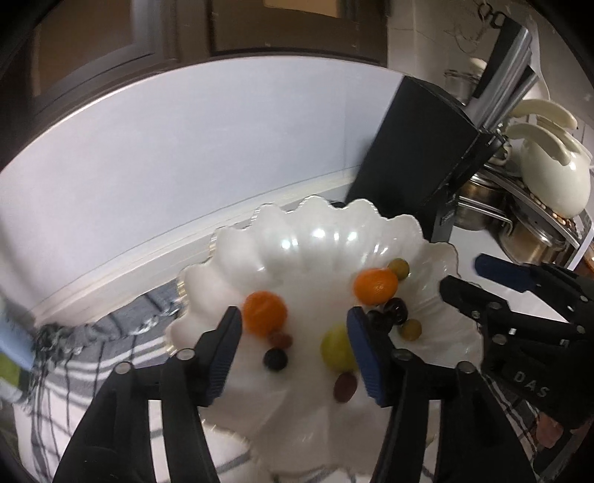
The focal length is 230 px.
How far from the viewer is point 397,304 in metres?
0.205

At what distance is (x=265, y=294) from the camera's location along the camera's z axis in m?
0.210

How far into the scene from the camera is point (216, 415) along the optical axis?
116 millimetres

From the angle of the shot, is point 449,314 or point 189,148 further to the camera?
point 189,148

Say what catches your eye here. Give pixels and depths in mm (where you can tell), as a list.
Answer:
- striped cloth [89,357]
- small red-brown fruit [281,339]: 200 mm
- cream kettle [548,175]
- white scalloped bowl [312,238]: 278 mm

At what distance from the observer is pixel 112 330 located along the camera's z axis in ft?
0.684

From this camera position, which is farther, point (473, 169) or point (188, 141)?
point (188, 141)

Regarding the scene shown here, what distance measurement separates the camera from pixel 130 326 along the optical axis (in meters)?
0.218

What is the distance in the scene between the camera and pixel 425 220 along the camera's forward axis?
0.241 meters

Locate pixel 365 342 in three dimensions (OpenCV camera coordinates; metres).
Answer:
(0.030, 0.037, 0.087)

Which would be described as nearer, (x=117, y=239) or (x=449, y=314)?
(x=449, y=314)

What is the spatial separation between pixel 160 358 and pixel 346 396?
0.193 meters

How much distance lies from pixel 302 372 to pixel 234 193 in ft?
0.747

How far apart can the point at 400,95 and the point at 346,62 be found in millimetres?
114

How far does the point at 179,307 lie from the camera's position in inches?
9.60

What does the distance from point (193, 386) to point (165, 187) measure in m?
0.231

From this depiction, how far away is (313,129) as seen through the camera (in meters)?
0.288

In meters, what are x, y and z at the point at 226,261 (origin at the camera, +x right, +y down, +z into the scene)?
(-0.071, 0.010, 0.234)
